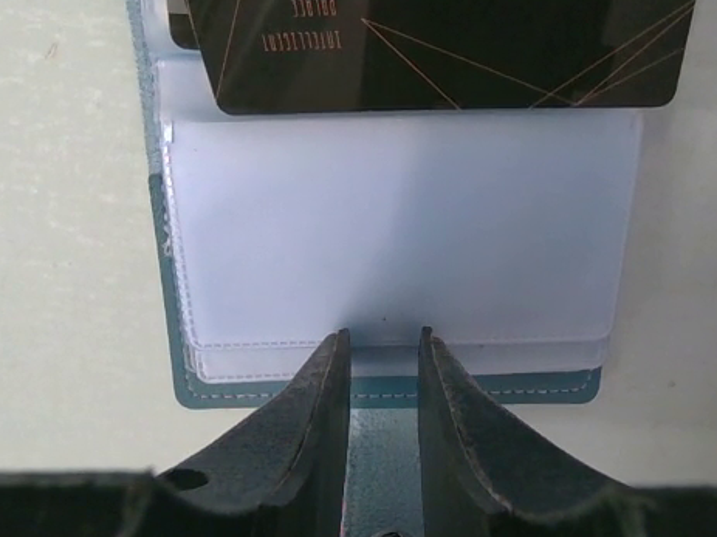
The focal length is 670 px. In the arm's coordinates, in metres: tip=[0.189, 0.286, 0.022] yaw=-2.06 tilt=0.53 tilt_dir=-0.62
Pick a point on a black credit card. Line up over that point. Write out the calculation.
Black credit card: pixel (377, 3)
Where the gripper would land: (381, 342)
Offset right in the image ≈ -0.001 m
Offset up in the image ≈ 0.071 m
Image right, in the arm's axes = (cos(yaw), sin(yaw)) = (cos(-2.06), sin(-2.06)) = (-0.470, -0.883)
Image up, in the arm's axes = (-sin(yaw), cos(yaw)) = (0.883, -0.470)
Move = offset right × image right + offset up × image up = -0.001 × (-0.470, -0.883) + 0.071 × (0.883, -0.470) = (0.063, -0.032) m
Target = tip + move = (0.189, 0.286) + (0.063, -0.032) = (0.252, 0.254) m
Length of the move = √(0.063² + (-0.032)²) = 0.071 m
Lined up already (within 0.02 m)? 0.071 ≥ 0.02, so no
